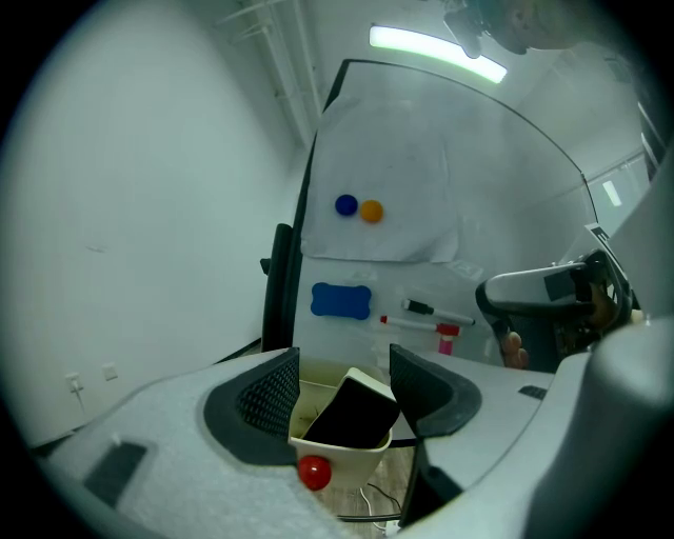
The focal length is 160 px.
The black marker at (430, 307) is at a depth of 18.3 centimetres.
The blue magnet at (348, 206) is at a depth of 19.4 centimetres.
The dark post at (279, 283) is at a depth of 19.1 centimetres.
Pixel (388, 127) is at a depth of 19.8 centimetres.
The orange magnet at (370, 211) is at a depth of 19.3 centimetres.
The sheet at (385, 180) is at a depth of 19.9 centimetres.
